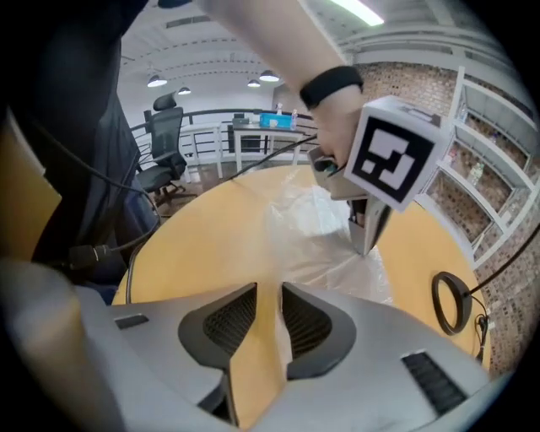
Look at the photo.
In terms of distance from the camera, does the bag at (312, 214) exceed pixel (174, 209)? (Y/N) N
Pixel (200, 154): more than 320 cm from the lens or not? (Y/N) N
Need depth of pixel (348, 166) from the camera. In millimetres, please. around 103 mm
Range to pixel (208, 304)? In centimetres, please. around 6 cm
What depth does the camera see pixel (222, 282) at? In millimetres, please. around 143 mm
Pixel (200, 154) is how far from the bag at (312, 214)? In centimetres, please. around 264 cm
